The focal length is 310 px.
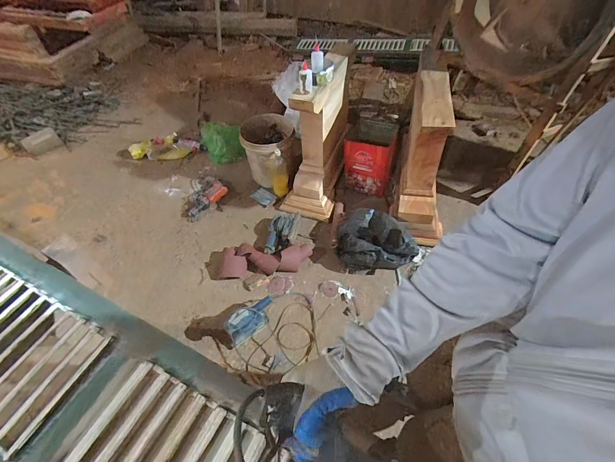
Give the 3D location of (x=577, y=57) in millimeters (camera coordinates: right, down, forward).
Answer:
(1035, -663, 1172)

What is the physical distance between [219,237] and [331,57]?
1.059m

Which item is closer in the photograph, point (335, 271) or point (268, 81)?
point (335, 271)

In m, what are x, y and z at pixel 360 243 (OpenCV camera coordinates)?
(0.252, 0.059, 1.440)

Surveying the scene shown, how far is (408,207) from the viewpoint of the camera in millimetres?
1524

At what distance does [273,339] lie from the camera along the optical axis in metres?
1.306

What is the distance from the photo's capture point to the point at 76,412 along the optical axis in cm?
53.6

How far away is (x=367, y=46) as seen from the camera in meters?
2.525

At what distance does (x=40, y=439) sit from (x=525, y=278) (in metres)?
0.760

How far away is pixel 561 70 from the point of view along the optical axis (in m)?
1.217

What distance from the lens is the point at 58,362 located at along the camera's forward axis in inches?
23.18

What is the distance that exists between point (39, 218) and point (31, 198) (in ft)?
0.741

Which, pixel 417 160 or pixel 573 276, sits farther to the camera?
pixel 417 160

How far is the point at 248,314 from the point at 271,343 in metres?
0.171

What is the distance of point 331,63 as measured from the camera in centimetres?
135.2

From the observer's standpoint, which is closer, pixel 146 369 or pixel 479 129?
pixel 146 369

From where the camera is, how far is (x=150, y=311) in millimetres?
1362

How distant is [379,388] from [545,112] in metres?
1.532

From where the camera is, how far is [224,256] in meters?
1.502

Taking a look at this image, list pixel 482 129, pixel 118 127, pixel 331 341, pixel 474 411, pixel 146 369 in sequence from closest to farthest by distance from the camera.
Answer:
pixel 474 411 → pixel 146 369 → pixel 331 341 → pixel 482 129 → pixel 118 127

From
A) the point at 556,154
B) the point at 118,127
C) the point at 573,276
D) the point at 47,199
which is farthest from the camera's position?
the point at 118,127

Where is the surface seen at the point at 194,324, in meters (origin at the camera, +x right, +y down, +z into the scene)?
(-0.504, 0.420, 1.369)

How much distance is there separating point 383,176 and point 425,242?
0.428 metres
